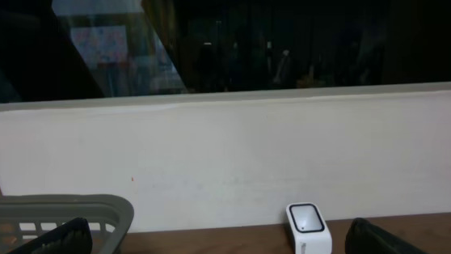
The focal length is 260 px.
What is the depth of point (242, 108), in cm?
65.2
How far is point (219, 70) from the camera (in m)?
0.657
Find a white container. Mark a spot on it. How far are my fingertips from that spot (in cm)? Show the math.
Where the fingertips would meet: at (214, 232), depth ≈ 9.5 cm
White container: at (309, 230), depth ≈ 63.3 cm
Forward = object depth - fingertip depth = 63.3 - 9.5 = 53.8 cm
Right of the fingertips ≈ 22.5 cm
Down from the fingertips ≈ 18.8 cm
Total distance = √(forward² + right² + down²) = √(53.8² + 22.5² + 18.8²) = 61.3 cm
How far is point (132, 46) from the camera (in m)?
0.629
